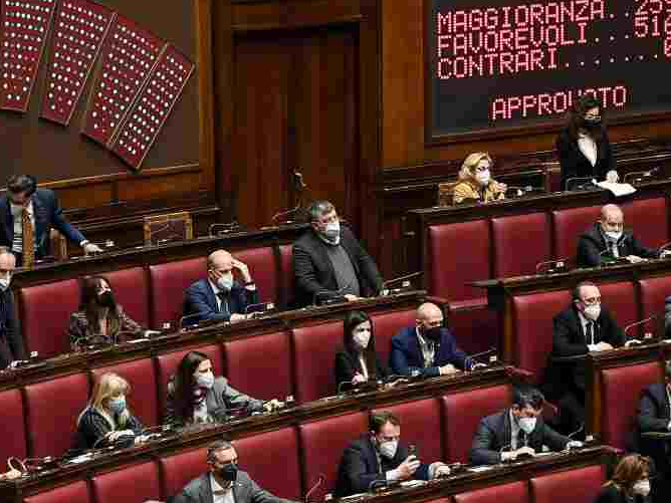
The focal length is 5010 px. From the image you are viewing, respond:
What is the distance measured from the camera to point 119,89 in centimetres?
1917

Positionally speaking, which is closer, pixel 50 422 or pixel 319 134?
pixel 50 422

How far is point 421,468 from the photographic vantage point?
15921 mm

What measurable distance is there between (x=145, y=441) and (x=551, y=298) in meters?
3.09

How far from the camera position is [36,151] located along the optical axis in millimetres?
18744

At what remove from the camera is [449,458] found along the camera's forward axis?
16.4 meters

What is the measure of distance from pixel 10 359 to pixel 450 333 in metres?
2.07

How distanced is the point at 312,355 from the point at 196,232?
273cm

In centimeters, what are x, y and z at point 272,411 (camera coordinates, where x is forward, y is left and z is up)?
(1586, 20, -51)

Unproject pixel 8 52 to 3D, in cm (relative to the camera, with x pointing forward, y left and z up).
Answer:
(1848, 121, 73)

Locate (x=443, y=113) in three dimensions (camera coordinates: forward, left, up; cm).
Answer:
(2074, -45, 57)

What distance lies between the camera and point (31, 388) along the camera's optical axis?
15624 mm

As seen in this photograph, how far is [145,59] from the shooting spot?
19.3 meters

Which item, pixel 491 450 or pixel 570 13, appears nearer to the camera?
pixel 491 450

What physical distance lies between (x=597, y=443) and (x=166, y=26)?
365 centimetres

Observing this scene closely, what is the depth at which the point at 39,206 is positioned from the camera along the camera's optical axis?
692 inches

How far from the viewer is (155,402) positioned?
53.5 ft

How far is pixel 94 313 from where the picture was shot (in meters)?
16.8

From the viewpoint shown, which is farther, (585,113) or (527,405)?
(585,113)

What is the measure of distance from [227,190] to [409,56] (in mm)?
1181

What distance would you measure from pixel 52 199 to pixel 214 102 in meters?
2.23
